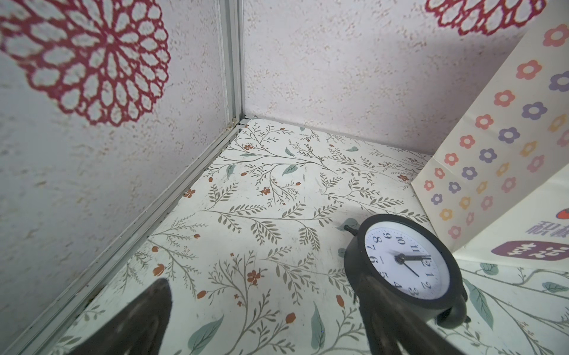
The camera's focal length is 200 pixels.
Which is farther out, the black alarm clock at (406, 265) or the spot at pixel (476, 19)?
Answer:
The spot at pixel (476, 19).
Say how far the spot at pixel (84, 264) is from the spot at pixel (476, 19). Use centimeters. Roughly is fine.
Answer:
61 cm.
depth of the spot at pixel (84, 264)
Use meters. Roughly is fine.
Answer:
0.24 m.
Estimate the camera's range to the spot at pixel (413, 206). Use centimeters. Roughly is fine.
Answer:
27 cm.
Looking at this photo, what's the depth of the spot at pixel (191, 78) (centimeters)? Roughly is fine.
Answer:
34 cm.
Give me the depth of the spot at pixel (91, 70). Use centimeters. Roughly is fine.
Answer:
20 cm.
